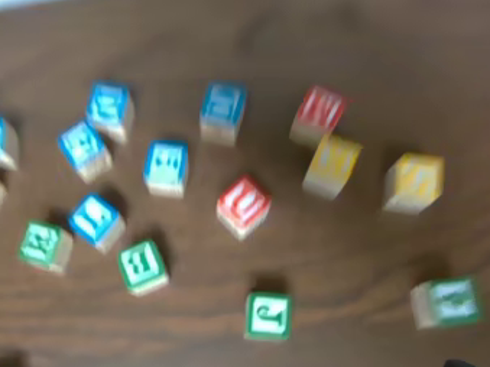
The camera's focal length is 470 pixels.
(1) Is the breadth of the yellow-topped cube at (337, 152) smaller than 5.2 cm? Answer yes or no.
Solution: Yes.
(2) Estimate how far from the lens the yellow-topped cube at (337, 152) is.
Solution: 36.1 cm.
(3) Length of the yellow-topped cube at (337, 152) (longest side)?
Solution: 4.7 cm.
